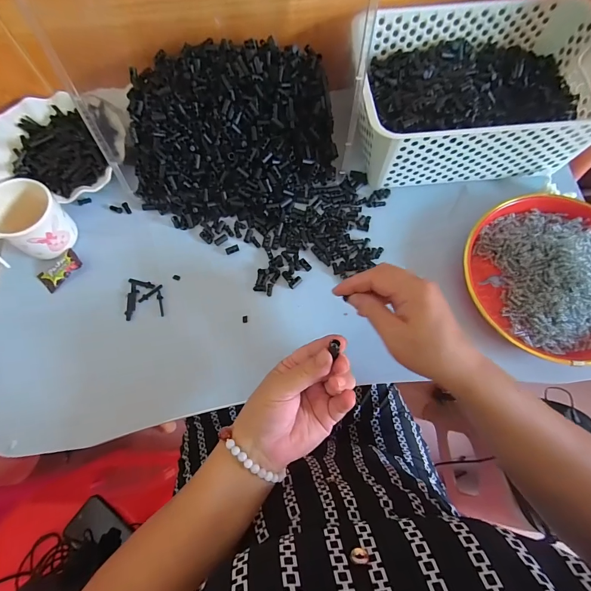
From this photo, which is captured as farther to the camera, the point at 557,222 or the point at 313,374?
the point at 557,222

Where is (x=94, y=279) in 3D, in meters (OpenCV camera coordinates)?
(-0.258, -0.020, 0.425)

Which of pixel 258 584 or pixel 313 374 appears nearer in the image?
pixel 258 584

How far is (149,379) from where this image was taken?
1.307ft

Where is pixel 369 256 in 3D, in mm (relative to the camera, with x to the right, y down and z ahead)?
(98, -50, 450)

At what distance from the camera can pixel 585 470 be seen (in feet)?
0.883

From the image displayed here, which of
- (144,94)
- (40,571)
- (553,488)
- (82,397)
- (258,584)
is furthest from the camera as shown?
(40,571)

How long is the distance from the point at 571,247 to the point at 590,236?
6.7 cm

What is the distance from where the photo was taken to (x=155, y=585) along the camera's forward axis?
231 mm

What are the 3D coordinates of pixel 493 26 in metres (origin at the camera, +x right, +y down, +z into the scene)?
(0.269, -0.363, 0.475)

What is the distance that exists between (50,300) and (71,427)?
0.158 m

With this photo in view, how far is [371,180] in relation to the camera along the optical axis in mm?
483

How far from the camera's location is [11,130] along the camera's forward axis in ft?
1.578

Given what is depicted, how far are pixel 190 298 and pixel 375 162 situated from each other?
29.9 centimetres

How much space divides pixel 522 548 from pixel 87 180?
1.937 ft

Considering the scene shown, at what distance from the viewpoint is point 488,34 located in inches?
18.98

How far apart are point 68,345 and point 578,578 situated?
0.499 m

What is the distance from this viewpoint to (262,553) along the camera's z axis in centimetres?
22.1

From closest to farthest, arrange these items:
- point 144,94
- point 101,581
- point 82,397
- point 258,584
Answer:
point 258,584 < point 101,581 < point 82,397 < point 144,94

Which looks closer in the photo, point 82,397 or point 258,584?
point 258,584

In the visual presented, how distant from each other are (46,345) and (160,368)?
135 mm

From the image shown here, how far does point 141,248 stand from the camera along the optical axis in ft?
1.467

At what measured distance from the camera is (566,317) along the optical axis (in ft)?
1.325
